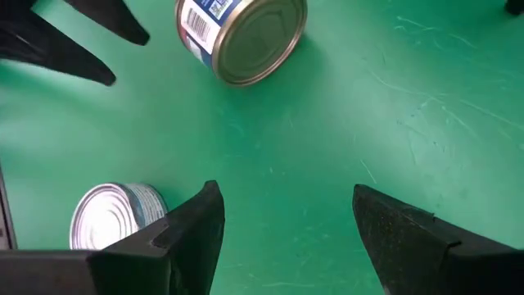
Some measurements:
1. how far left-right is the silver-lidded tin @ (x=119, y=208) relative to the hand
Left 5.2 inches
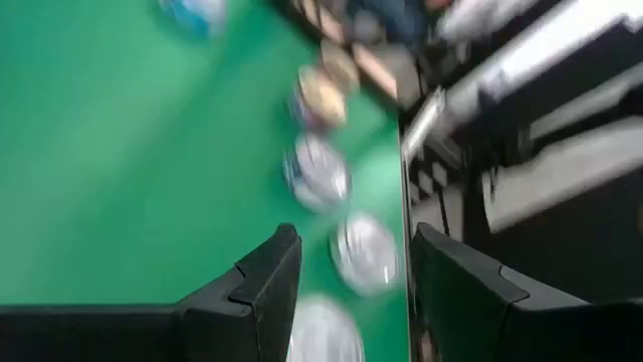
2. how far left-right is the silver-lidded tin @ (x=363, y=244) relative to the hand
Right 1.3 inches
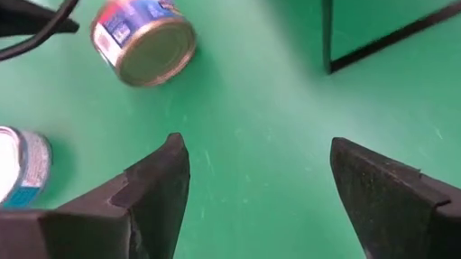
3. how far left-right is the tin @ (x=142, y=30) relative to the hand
Left 3.3 inches
